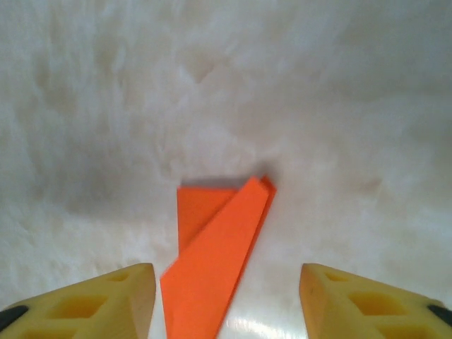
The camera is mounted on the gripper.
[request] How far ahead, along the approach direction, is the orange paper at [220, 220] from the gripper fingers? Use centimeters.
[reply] 8.6 cm
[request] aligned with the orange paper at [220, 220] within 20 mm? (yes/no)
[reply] no
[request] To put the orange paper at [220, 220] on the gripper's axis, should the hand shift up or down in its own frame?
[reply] down
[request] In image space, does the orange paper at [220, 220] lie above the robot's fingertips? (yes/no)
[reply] yes
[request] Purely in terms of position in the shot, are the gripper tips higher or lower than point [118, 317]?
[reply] higher
